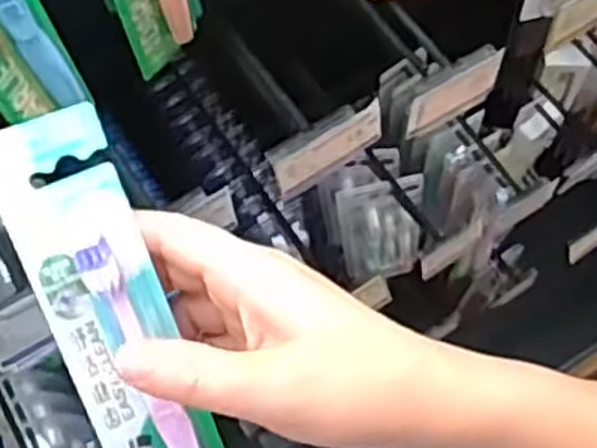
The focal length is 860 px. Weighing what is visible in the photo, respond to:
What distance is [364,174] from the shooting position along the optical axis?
0.837 metres

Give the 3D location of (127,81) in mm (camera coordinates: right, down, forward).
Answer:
(-163, -138, 839)

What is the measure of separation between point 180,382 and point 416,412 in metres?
0.081

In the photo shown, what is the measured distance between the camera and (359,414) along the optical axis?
0.293 m

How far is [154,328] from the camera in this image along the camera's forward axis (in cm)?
33.1

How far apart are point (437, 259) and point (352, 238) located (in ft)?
0.515

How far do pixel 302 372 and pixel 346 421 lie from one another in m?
0.023

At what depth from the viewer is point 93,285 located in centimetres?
30.7

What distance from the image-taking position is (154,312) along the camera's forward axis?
0.330 m

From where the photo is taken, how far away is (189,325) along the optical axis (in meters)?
0.354

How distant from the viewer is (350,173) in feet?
2.754

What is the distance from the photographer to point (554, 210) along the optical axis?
135.9 centimetres

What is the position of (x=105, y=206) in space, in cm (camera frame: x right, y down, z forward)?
(-6.8, -0.7, 31.3)

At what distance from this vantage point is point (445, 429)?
30.2 centimetres

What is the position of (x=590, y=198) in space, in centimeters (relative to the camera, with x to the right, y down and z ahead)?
(46.0, -4.0, 132.0)

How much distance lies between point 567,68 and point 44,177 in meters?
0.708

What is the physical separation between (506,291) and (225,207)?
0.717 m

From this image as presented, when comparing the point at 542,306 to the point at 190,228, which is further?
the point at 542,306
